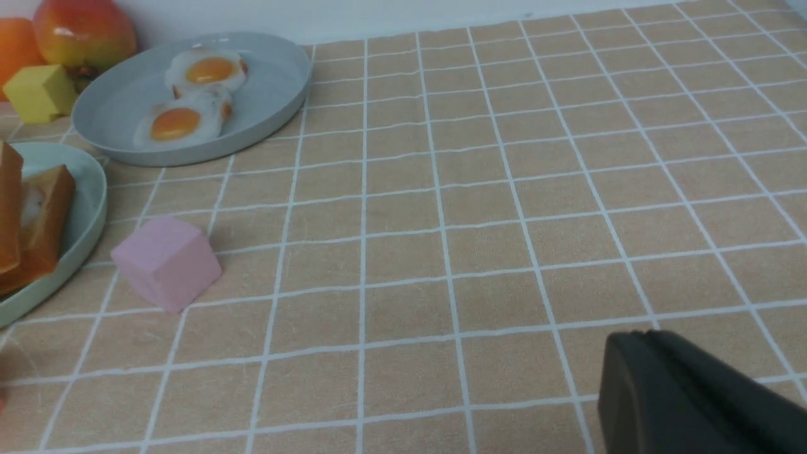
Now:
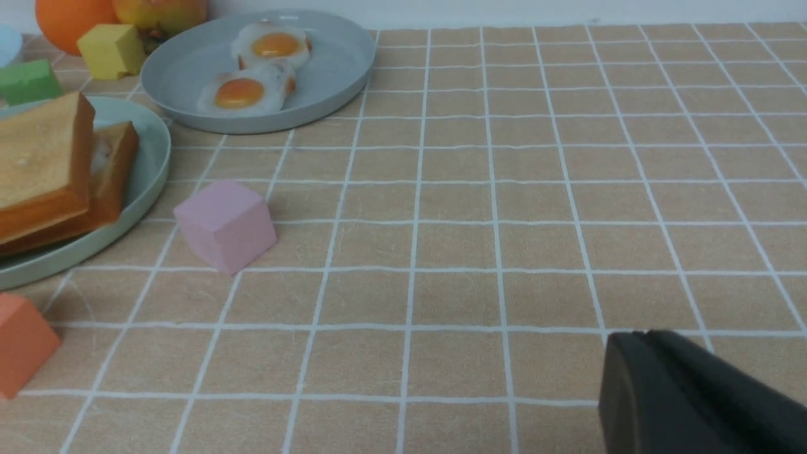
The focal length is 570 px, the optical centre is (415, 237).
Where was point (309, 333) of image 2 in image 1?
[260, 364]
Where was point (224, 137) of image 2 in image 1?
[163, 170]
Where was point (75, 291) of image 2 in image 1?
[16, 347]
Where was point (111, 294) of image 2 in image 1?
[55, 347]
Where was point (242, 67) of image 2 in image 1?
[177, 96]
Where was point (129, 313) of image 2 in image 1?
[75, 364]
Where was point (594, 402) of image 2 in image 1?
[549, 400]
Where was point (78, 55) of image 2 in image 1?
[6, 101]
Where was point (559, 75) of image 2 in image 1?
[496, 74]
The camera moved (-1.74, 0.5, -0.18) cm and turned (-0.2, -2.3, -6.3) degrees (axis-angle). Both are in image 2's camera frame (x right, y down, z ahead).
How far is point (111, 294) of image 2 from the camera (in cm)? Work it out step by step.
In image 1: (55, 347)
Lens distortion: small
Without the rotation = (55, 347) rotated by (0.2, 2.3, 6.3) degrees = (77, 304)
Shift in x = 77 − 111 = -34 px
Pixels from centre = 77 − 415 = -338 px
Depth = (focal length × move right − pixels from centre × move ahead) / shift = (570 × (-1.74) − (-338) × (-0.18)) / (-34) = (-991.8 − 60.84) / (-34) = -1052.64 / (-34) = 31.0 cm
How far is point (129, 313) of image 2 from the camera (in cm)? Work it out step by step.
In image 1: (75, 364)
Lens distortion: small
Without the rotation = (75, 364) rotated by (0.2, 2.3, 6.3) degrees = (94, 323)
Shift in x = 94 − 129 = -35 px
Pixels from centre = 94 − 415 = -321 px
Depth = (focal length × move right − pixels from centre × move ahead) / shift = (570 × (-1.74) − (-321) × (-0.18)) / (-35) = (-991.8 − 57.78) / (-35) = -1049.58 / (-35) = 30.0 cm
